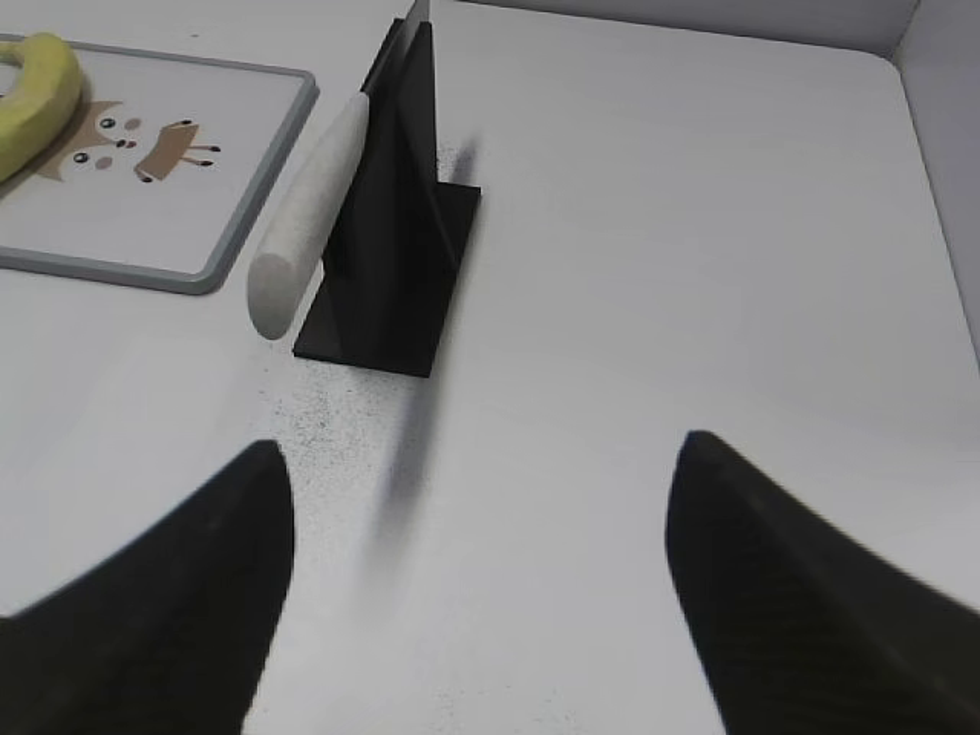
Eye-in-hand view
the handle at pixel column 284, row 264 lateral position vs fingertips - 2.7 inches to the left
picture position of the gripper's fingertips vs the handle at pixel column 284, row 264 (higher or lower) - lower
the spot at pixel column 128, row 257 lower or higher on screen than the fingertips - higher
